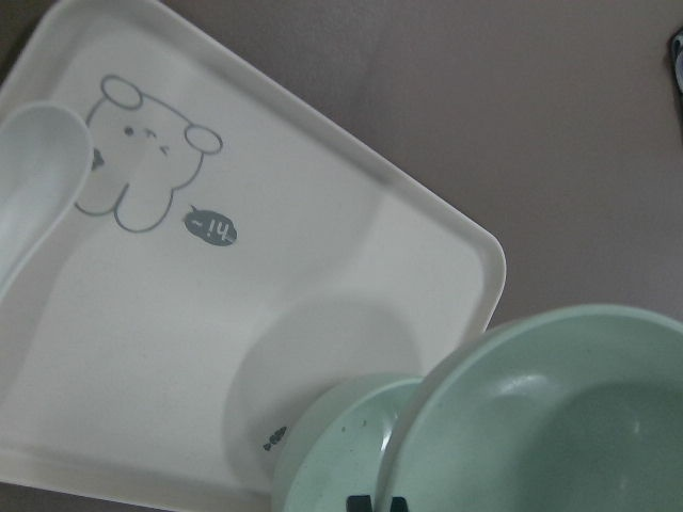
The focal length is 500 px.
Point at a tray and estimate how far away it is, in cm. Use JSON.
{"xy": [242, 261], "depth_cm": 26.5}
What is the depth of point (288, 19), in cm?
25.9
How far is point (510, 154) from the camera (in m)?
0.35
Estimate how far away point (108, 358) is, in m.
0.24
